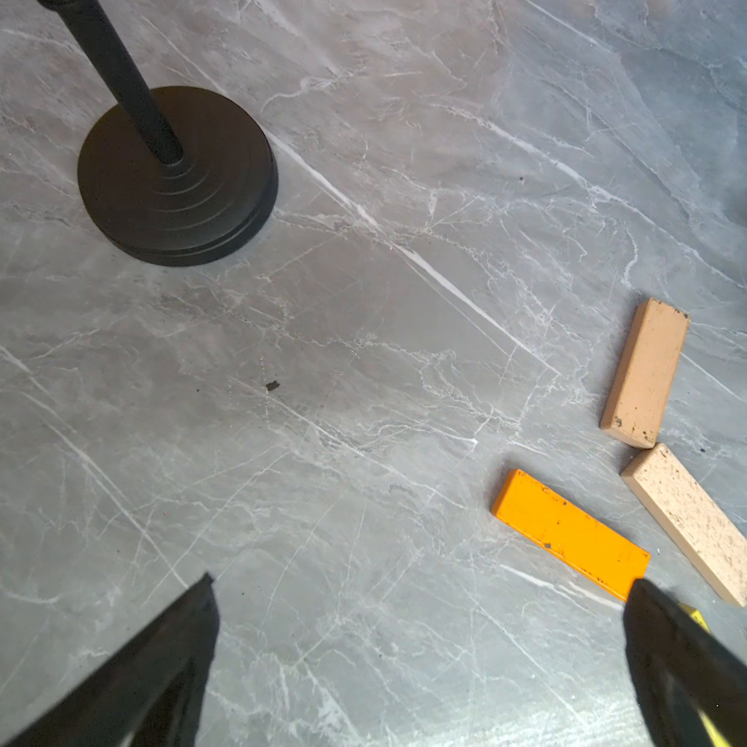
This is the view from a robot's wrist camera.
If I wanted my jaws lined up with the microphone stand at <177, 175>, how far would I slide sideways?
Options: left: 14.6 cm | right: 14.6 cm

left: 14.6 cm

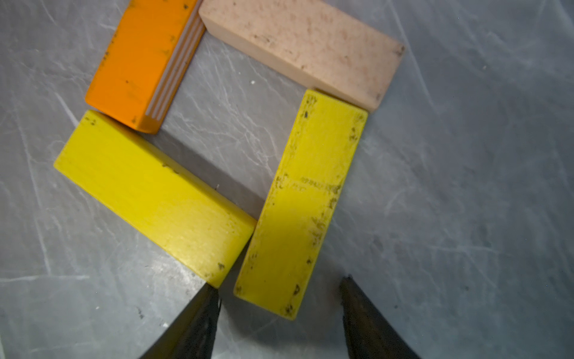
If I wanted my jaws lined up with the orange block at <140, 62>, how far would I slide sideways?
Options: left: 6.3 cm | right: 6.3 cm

left: 6.3 cm

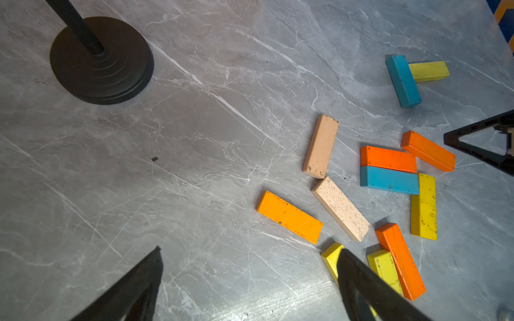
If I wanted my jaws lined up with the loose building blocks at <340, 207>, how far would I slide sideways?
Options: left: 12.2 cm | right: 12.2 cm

right: 12.2 cm

